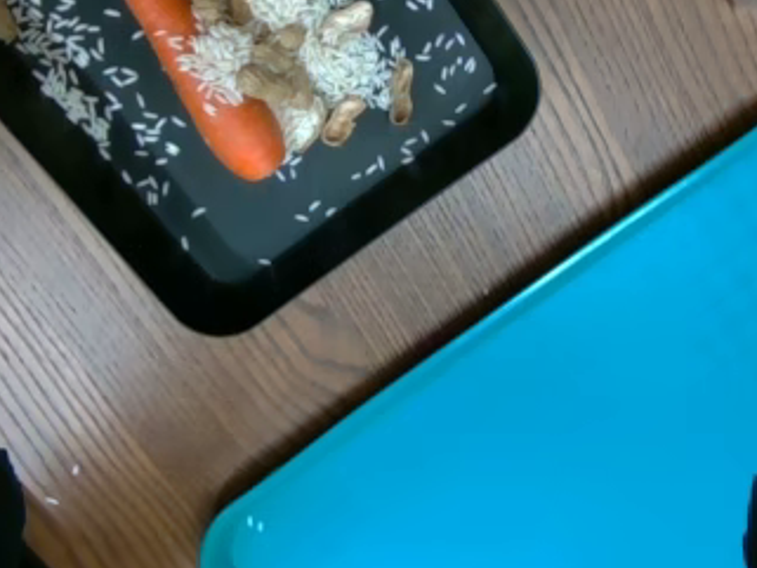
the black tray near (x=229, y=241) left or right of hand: left
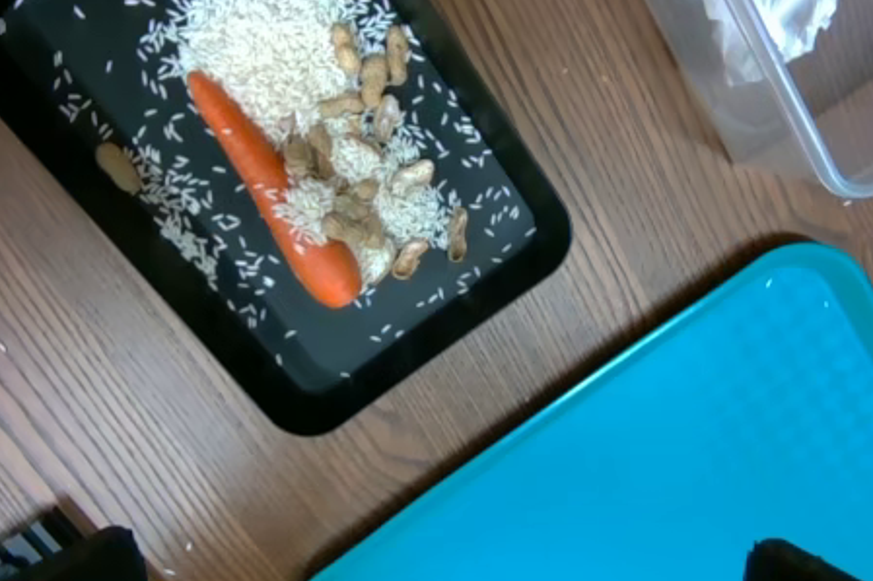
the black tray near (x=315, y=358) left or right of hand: left
